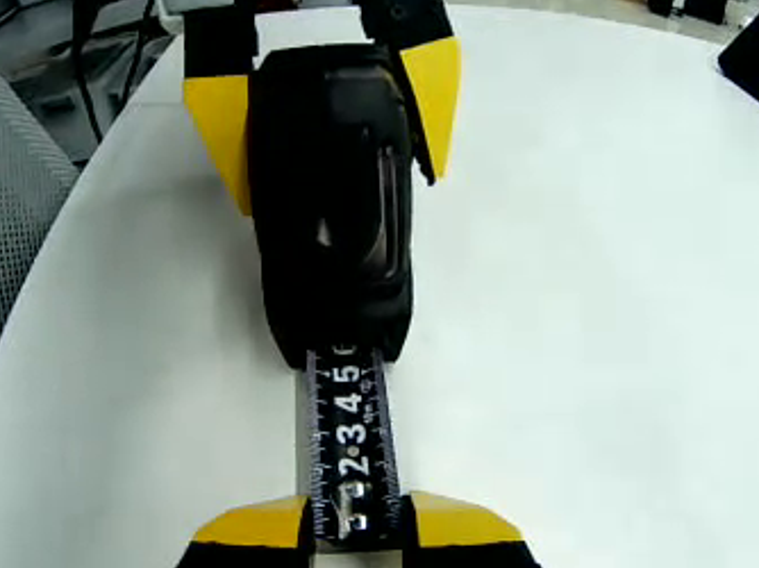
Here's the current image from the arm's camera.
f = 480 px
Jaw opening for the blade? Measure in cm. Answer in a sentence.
The real-world width of the blade is close to 2.3 centimetres.
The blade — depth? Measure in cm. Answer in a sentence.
Judging by eye, the blade is 13.0 centimetres from the camera.
